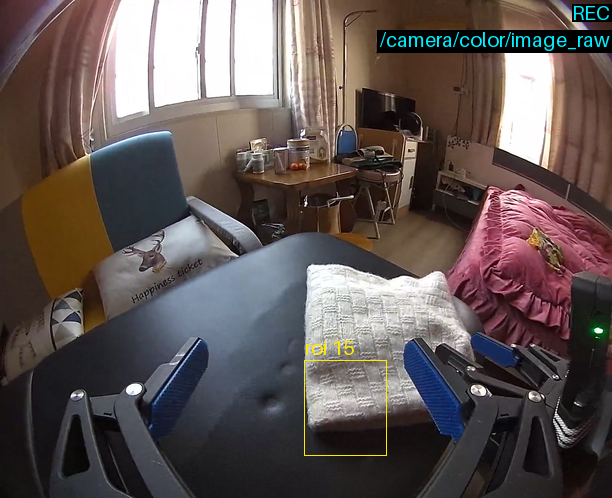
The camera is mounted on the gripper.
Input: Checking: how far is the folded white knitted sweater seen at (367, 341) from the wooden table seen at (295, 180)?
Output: 90.1 centimetres
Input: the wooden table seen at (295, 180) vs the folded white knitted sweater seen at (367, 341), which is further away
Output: The wooden table
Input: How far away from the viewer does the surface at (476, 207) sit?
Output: 174.8 centimetres
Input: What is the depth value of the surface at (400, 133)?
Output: 156.0 centimetres
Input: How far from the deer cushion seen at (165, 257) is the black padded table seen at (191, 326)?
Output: 43.0 centimetres
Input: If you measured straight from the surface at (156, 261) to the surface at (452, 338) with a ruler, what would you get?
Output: 80.4 centimetres
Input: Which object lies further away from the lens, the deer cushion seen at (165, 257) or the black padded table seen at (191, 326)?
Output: The deer cushion
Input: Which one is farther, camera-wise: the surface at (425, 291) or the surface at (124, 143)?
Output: The surface at (124, 143)
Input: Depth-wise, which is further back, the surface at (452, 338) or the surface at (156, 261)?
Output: The surface at (156, 261)
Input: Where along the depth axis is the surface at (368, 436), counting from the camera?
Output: 22.8 centimetres
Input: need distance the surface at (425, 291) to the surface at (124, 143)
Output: 108.7 centimetres
